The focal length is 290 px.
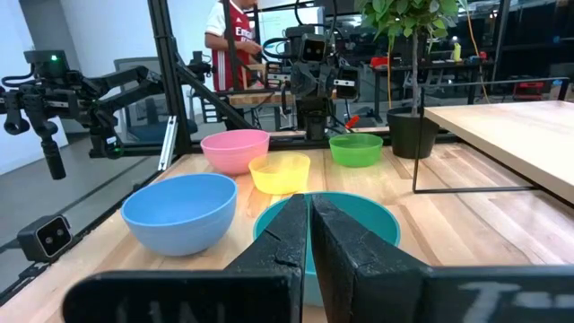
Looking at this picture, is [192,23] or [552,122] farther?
[192,23]

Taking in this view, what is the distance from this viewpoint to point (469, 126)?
33.3cm

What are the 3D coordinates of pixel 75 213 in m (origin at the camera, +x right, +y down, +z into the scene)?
(-1.727, 0.404, 2.387)

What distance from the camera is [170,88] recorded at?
29.02 inches

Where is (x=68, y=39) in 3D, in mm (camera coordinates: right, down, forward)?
(-3022, -1726, 4034)

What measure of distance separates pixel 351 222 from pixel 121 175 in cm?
348.6

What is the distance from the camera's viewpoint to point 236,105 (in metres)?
1.939

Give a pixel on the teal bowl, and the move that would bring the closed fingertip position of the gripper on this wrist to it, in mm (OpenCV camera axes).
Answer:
[364,215], offset (82, 42, 235)

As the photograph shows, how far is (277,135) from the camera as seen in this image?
847 millimetres

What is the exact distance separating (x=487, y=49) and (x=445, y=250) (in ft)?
16.798

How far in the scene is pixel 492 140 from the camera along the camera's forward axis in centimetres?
28.2

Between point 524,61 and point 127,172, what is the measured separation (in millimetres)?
5445

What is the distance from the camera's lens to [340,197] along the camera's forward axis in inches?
14.24

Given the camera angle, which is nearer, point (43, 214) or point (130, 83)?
point (130, 83)

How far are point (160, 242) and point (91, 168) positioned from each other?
3724mm

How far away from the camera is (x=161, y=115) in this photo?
300.7 cm

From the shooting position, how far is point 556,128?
296 mm

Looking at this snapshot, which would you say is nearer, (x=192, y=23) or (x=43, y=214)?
(x=43, y=214)
